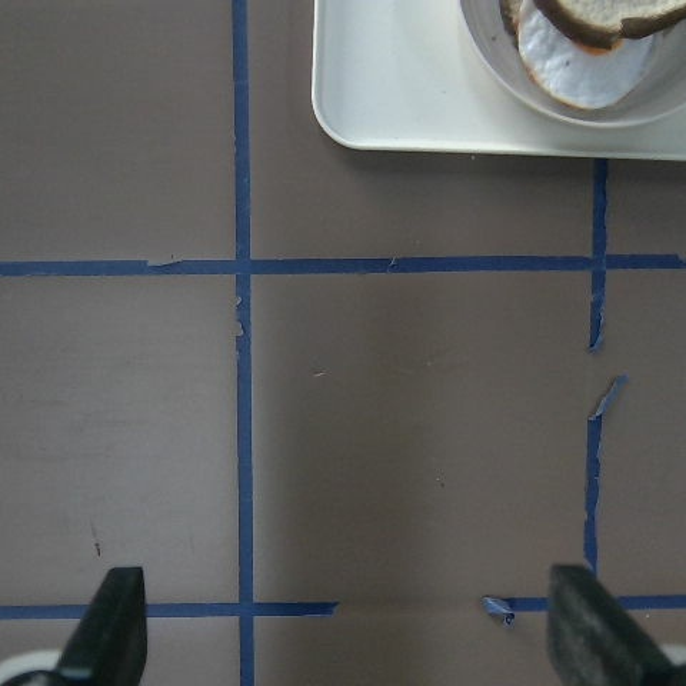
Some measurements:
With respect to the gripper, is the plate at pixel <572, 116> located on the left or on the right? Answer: I'm going with right.
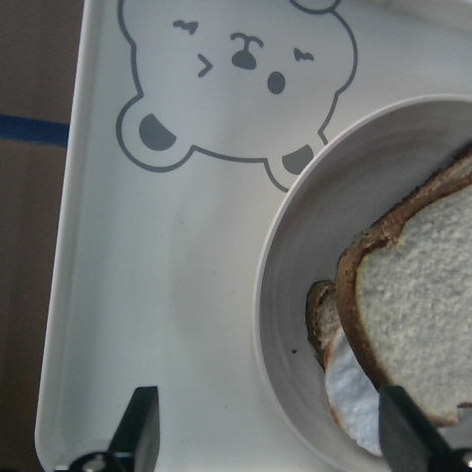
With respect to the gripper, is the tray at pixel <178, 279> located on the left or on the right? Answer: I'm going with left.
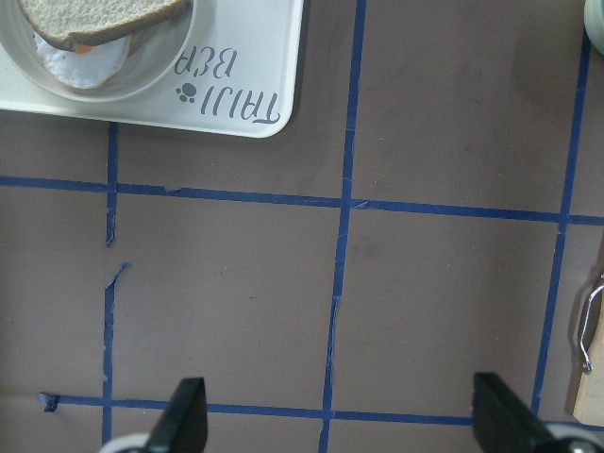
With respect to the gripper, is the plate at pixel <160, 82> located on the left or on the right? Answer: I'm going with left.
